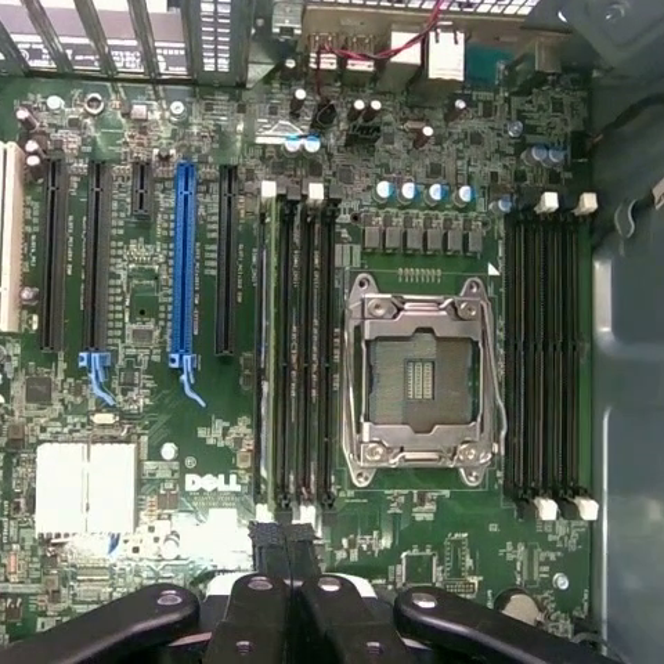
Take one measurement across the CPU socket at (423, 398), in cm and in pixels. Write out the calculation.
Real size ≈ 8.4 cm
Edge pixels: (423, 295), (423, 466)
Apparent size = 466 − 295 = 171 px
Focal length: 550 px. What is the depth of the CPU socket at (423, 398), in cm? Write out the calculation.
Depth = focal length × real size / apparent size = 550 × 8.4 / 171 = 27.0 cm
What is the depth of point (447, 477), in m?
0.270
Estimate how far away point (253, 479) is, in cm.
26.2
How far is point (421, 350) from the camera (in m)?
0.268
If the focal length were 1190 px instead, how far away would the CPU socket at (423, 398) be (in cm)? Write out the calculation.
Depth = focal length × real size / apparent size = 1190 × 8.4 / 171 = 58.5 cm
